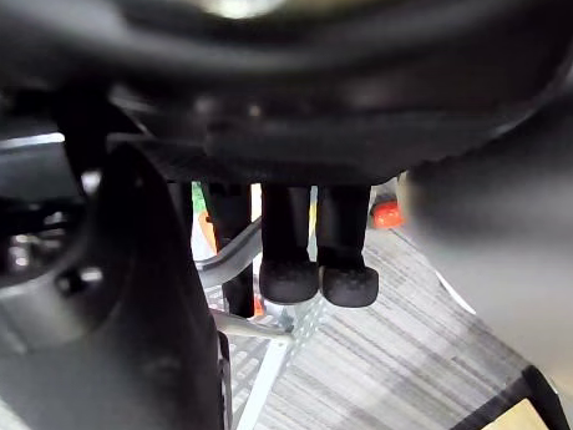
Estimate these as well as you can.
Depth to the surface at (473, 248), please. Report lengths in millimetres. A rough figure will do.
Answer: Roughly 100 millimetres
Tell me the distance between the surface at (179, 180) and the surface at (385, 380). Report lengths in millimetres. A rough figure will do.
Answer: Roughly 852 millimetres
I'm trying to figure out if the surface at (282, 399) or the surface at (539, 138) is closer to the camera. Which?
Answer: The surface at (539, 138)
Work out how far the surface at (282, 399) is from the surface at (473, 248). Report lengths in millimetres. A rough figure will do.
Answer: Roughly 894 millimetres
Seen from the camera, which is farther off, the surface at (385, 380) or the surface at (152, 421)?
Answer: The surface at (385, 380)
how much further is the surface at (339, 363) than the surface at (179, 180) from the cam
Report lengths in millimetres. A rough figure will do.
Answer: Roughly 732 millimetres
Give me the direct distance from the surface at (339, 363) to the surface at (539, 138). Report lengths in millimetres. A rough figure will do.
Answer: Roughly 812 millimetres
